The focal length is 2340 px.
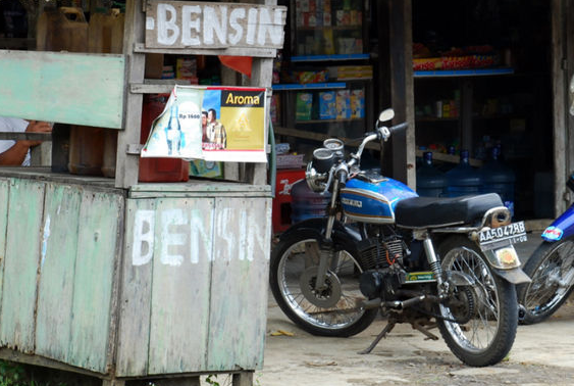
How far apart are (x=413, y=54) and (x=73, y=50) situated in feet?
29.3

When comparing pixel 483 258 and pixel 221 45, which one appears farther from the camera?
pixel 483 258

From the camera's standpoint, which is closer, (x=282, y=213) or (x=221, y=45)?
(x=221, y=45)

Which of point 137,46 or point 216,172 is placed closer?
point 137,46

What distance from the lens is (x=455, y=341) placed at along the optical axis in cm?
1318

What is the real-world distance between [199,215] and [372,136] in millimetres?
3899

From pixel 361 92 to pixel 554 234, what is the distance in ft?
18.7

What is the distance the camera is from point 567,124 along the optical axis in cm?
2063

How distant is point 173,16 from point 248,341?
5.04 ft

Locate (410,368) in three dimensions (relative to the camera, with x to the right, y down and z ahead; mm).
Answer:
(693, 982, 13126)

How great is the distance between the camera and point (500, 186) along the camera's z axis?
2154 cm

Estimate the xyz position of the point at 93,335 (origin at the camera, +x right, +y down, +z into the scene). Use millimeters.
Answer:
(-823, 604, 9972)

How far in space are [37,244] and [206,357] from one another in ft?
3.27

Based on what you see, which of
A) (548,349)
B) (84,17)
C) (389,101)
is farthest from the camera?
(389,101)

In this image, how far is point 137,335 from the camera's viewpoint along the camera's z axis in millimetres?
9842

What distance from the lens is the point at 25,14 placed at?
17143 mm

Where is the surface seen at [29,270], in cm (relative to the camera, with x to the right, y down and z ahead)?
(-116, 35, 1060)

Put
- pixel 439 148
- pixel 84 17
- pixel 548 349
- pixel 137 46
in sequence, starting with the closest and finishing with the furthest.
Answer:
pixel 137 46, pixel 84 17, pixel 548 349, pixel 439 148

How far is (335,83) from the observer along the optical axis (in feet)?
64.7

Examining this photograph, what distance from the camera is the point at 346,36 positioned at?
1972 cm

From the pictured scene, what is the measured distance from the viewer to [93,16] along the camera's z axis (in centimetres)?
1104

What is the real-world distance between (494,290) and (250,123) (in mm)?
3151

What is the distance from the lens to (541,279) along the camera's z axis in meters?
14.8
